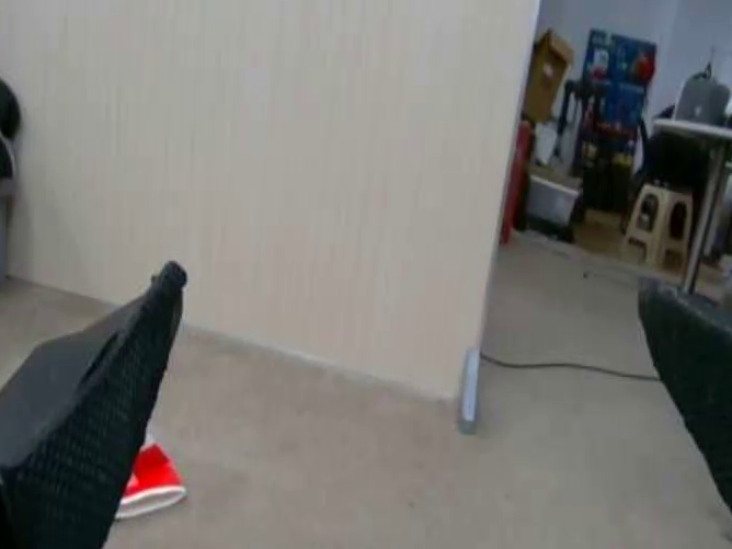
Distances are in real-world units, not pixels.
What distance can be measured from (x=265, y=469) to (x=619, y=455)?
81.7 centimetres

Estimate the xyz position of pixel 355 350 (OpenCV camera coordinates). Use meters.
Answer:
(-0.023, 0.140, 1.325)

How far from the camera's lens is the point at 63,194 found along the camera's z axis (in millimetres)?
1342

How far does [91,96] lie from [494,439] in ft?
3.627

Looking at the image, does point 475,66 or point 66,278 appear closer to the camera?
point 475,66

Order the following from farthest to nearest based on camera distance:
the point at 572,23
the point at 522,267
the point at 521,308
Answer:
the point at 572,23 > the point at 522,267 > the point at 521,308

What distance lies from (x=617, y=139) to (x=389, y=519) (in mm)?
5703

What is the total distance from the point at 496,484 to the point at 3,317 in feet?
3.623

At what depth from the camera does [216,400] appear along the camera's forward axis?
109.3 centimetres

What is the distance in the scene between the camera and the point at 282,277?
51.84 inches

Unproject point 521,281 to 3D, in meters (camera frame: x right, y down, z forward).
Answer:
(0.737, 0.025, 2.548)

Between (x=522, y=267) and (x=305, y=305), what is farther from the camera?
(x=522, y=267)

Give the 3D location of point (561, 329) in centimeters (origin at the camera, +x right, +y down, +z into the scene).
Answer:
(73.2, 15.4, 199.7)

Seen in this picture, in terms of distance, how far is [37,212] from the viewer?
1.357m

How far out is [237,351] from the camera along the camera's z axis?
4.275 feet

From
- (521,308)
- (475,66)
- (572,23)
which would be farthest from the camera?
(572,23)

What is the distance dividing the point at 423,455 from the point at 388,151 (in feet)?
1.687

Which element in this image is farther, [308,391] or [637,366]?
[637,366]

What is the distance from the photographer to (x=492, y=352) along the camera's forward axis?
64.51 inches

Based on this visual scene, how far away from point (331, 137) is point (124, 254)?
1.852 feet

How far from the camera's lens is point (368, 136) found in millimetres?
1243

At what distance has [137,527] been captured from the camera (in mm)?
755

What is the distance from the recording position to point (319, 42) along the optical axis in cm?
122.2
